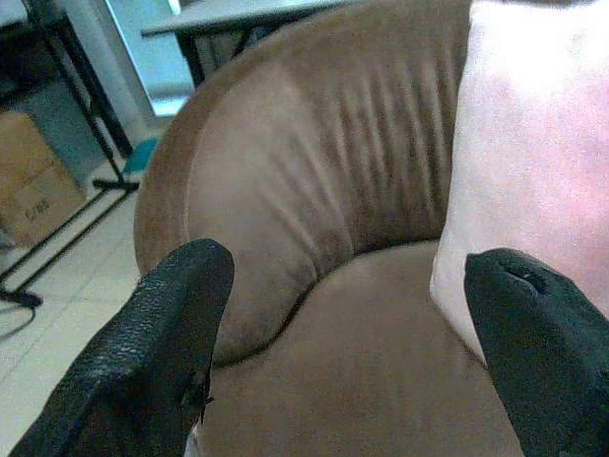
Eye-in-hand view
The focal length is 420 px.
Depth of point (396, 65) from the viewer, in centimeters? 60
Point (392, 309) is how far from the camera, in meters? 0.60
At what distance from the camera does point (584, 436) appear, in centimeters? 6
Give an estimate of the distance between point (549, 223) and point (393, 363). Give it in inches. 11
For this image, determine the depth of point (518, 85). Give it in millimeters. 346
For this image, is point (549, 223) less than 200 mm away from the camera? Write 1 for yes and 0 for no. 0
